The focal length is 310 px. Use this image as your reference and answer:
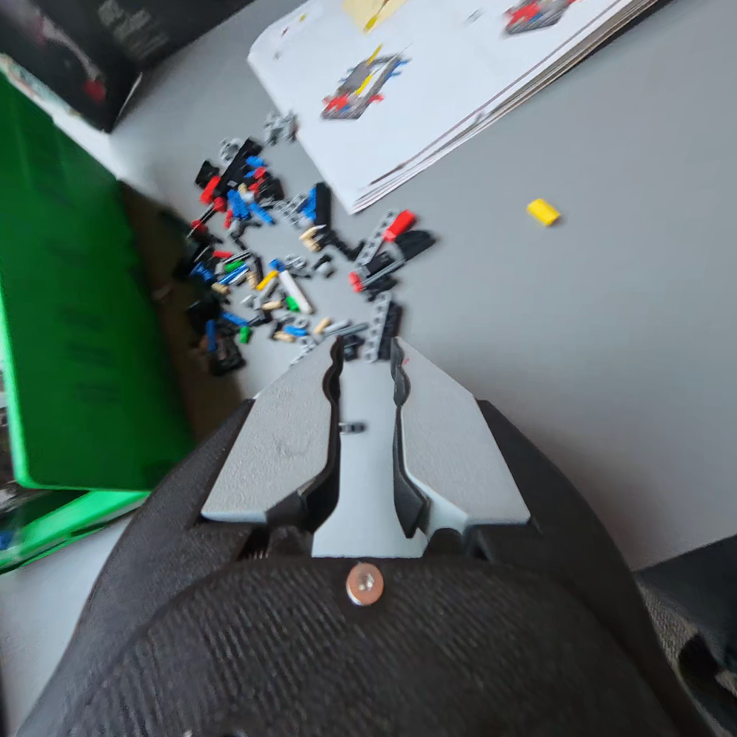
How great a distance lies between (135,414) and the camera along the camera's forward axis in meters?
0.179

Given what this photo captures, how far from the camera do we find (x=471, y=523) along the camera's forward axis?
0.063 metres

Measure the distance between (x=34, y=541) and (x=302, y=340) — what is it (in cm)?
18.7

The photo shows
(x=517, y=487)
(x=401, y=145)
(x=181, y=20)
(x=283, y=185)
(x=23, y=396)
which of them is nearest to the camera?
(x=517, y=487)

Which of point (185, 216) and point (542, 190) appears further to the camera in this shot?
point (185, 216)

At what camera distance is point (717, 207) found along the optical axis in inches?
6.59

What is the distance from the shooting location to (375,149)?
219mm

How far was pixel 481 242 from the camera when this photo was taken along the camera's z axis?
0.638ft

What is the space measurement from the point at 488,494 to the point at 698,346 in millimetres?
176

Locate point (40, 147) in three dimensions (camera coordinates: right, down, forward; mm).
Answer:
(-214, -144, 202)

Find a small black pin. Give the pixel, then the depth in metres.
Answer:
(352,425), 0.189 metres

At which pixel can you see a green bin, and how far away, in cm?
(71, 298), 17.3 cm

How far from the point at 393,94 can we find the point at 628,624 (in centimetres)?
29.5

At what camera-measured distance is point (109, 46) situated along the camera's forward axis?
0.264 metres

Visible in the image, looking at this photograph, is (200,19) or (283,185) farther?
(200,19)

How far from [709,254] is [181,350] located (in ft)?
1.093

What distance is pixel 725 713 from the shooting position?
0.297m

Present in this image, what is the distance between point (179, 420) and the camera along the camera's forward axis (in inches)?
8.38

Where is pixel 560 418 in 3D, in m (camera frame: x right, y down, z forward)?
(0.105, 0.028, 0.170)

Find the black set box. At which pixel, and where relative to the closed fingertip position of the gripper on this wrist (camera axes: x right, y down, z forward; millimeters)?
(100, 50), offset (-226, -253, 109)
